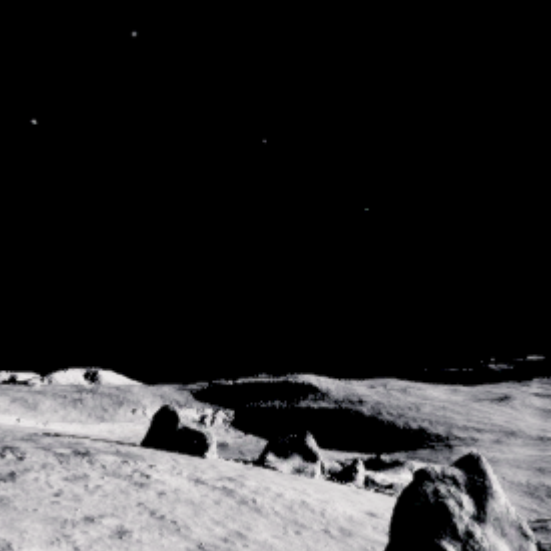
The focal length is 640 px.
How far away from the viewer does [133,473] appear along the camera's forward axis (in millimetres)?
17914

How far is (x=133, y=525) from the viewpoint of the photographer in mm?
11594

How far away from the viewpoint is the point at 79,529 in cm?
1074

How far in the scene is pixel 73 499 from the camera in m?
13.1

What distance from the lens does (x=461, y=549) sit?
961 cm

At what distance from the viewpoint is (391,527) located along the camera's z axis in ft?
33.0

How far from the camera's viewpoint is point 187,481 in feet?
58.8

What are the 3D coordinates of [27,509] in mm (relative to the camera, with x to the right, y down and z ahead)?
(-4208, 4233, 11625)

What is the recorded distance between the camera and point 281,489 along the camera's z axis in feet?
65.5

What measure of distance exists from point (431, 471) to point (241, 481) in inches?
419

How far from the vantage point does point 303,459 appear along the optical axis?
3290 centimetres

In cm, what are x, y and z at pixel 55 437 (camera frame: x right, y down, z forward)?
(-832, 666, 2609)

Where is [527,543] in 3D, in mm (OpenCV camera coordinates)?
(4578, 4935, 10647)
